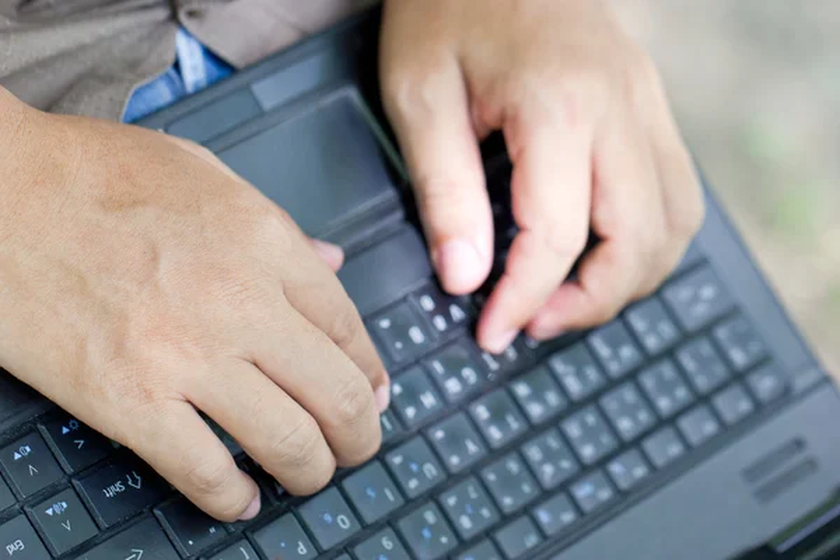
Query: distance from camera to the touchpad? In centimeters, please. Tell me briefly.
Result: Close to 43.5 centimetres.
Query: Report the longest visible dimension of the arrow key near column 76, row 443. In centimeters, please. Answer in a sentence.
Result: It comes to about 1.9 centimetres.
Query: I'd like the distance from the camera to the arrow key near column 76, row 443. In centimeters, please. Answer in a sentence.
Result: The camera is 39.8 centimetres from the arrow key near column 76, row 443.
